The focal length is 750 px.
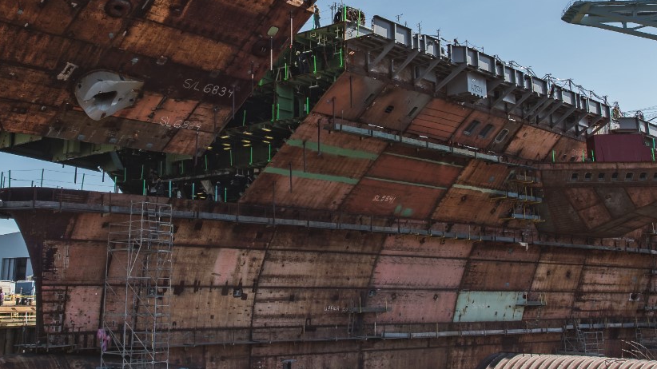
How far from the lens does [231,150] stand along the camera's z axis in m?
22.8

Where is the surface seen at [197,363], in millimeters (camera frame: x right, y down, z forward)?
(-3617, 4767, 20721)

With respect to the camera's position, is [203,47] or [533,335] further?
[533,335]

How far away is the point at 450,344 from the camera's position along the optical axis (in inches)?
1127

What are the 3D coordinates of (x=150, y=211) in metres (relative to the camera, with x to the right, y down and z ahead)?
(-4.64, 0.67, 19.28)

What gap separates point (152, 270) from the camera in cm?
1985

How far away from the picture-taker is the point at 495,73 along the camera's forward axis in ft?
82.7

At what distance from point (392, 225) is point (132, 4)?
1268 cm

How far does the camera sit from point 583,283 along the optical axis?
1382 inches

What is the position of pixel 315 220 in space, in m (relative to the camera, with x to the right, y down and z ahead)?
(-0.46, 1.04, 23.01)

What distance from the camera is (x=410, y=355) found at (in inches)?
1060

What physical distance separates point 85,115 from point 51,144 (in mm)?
4345

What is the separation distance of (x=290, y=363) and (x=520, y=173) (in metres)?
12.2

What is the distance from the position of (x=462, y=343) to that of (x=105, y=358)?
47.7 ft

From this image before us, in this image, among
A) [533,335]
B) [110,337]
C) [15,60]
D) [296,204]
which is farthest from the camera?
[533,335]

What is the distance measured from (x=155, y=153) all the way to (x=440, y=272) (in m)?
11.2

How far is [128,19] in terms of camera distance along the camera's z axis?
1645 centimetres

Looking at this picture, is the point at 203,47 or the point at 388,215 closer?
the point at 203,47

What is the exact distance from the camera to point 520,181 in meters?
29.7

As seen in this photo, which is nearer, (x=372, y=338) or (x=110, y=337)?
(x=110, y=337)

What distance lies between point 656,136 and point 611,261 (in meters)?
6.45

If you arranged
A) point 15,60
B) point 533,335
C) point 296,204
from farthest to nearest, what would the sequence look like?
point 533,335 → point 296,204 → point 15,60

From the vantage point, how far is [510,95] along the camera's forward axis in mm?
26723
